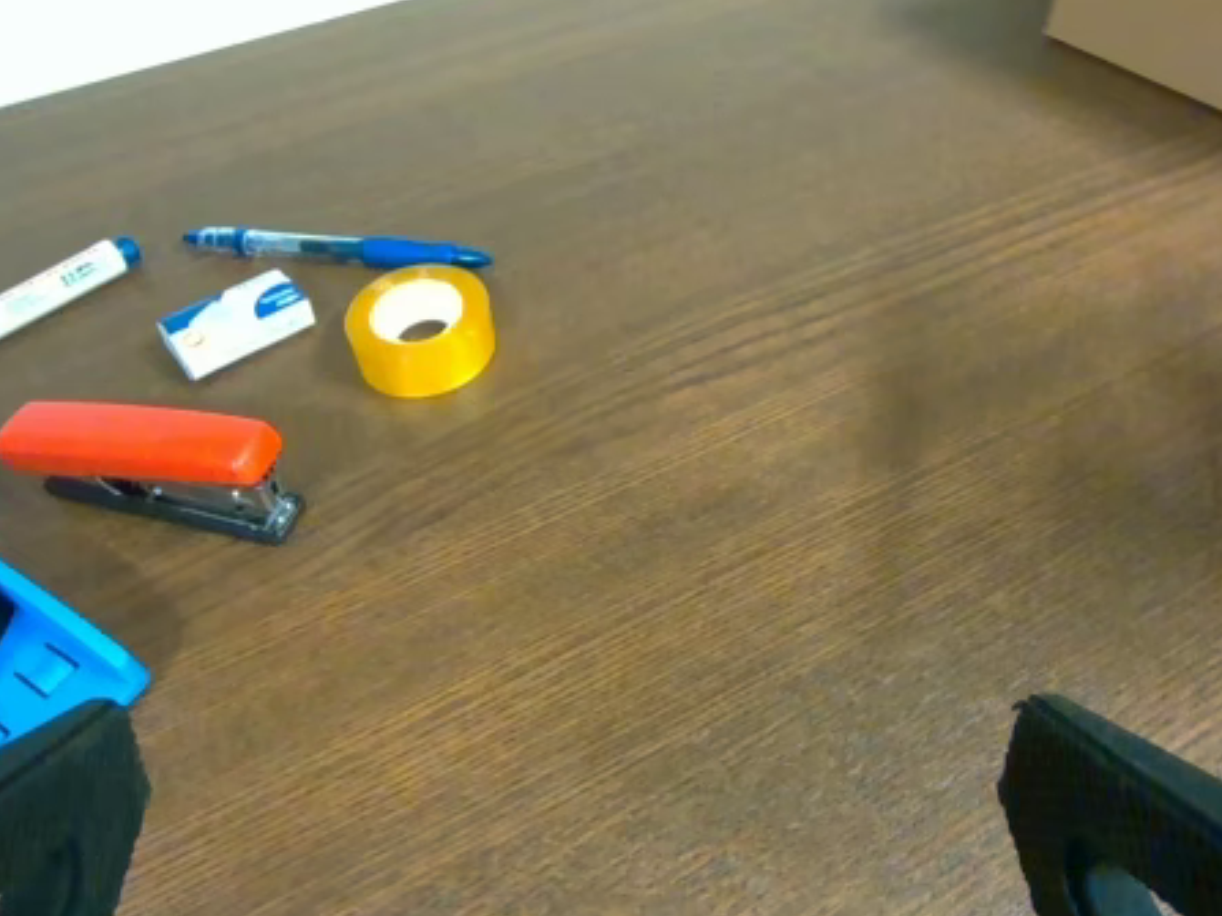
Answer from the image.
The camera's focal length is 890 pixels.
**How wide is the tape roll at x=422, y=332, so I know how far to open the claw, in inches? Round it. Answer in a sentence.**
I'd say 2 inches.

**Give the depth of the tape roll at x=422, y=332 relative to the camera. Report lengths in inches. Round it. Tell me briefly.**
13 inches or so.

